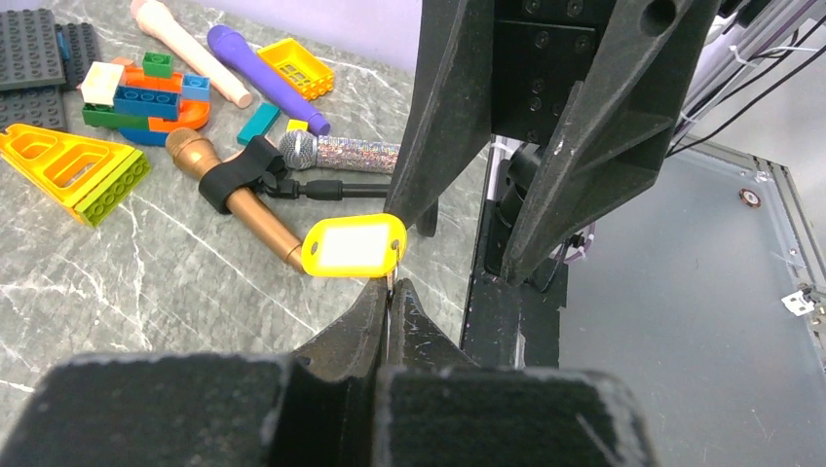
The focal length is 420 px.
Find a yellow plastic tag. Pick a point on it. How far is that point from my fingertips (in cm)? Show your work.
Where the fingertips would meet: pixel (394, 285), depth ≈ 14.9 cm
Yellow plastic tag: pixel (353, 245), depth ≈ 14.4 cm
Forward = object depth - fingertip depth = 14.4 - 14.9 = -0.5 cm
Right of the fingertips ≈ -1.4 cm
Down from the fingertips ≈ -1.4 cm
Distance = √(forward² + right² + down²) = √((-0.5)² + (-1.4)² + (-1.4)²) = 2.0 cm
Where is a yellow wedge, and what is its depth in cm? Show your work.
Location: (68, 170)
Edge pixels: (38, 127), (124, 198)
Size in pixels = √((124 - 38)² + (198 - 127)²) = 112 px
Real size ≈ 12.1 cm
Depth = focal length · real size / size in pixels = 420 · 12.1 / 112 = 45.4 cm
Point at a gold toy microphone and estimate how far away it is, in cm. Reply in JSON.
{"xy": [234, 199], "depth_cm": 47.3}
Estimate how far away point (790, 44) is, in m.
0.566
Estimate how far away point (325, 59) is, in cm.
68.4
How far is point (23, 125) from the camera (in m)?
0.466
